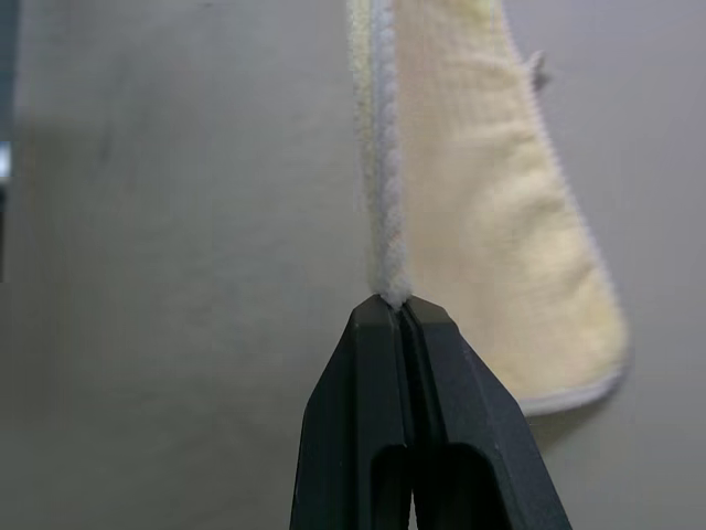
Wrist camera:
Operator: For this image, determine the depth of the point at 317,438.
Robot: It's about 6 cm away.
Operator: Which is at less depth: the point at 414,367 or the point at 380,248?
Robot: The point at 414,367 is closer.
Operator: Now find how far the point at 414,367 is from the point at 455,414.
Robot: Estimated: 1 cm.
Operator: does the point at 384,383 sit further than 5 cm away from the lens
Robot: Yes
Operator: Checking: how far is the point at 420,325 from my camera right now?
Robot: 8 cm from the camera.
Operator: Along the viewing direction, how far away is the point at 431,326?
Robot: Roughly 8 cm from the viewpoint.
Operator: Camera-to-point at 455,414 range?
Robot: It's about 6 cm away.
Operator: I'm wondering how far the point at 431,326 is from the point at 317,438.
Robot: That's roughly 3 cm.
